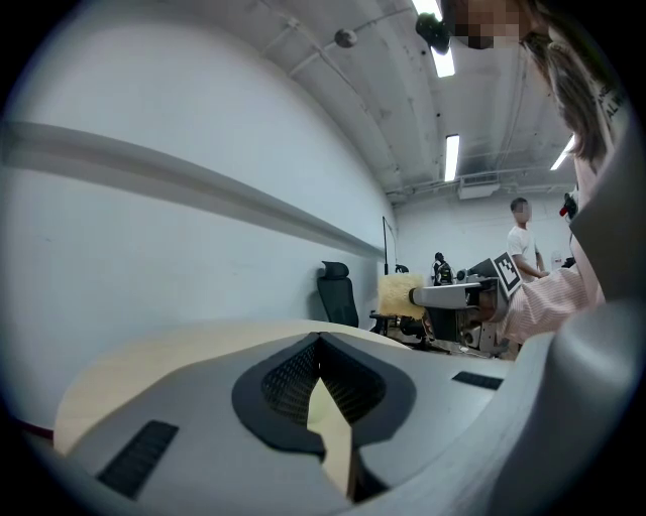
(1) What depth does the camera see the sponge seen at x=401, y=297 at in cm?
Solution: 20
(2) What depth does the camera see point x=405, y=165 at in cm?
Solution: 261
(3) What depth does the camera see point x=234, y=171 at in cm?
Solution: 65
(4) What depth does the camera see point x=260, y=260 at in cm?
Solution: 92
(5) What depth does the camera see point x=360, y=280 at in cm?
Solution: 205
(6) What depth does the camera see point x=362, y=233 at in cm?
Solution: 188
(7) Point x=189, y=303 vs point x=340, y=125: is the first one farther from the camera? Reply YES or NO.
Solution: NO
